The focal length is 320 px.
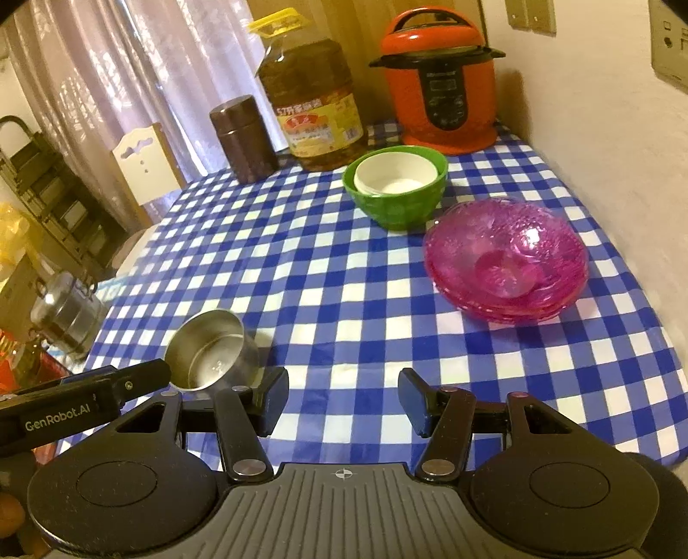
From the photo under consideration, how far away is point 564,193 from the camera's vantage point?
407mm

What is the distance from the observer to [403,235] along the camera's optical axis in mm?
442

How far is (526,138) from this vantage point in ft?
1.760

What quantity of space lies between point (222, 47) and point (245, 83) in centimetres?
24.8

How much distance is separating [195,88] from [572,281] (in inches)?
71.66

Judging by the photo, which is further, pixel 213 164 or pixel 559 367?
pixel 213 164

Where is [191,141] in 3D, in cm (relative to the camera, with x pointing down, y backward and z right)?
(-89.4, -153.9, -87.4)

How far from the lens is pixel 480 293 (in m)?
0.319

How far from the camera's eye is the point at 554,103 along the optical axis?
38.2 cm

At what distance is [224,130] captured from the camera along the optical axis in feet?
2.000

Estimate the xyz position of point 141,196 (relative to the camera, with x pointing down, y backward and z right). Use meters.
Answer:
(-0.557, -1.451, -1.109)

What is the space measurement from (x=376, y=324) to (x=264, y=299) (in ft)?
0.553

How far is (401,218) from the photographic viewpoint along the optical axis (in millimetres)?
416

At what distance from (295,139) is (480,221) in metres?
0.410

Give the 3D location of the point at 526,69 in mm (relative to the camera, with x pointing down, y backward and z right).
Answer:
(-431, -417, 346)

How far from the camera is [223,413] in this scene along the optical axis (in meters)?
0.080

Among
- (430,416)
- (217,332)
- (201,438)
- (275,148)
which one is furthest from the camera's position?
(275,148)

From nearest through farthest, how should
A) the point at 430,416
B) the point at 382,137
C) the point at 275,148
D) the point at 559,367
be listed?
1. the point at 430,416
2. the point at 559,367
3. the point at 382,137
4. the point at 275,148

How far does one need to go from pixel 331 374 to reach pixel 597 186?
454 mm

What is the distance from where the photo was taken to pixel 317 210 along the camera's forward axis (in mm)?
543

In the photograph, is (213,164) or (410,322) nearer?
(410,322)

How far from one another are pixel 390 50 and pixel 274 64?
21.5 cm

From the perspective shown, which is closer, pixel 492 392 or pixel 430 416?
pixel 430 416
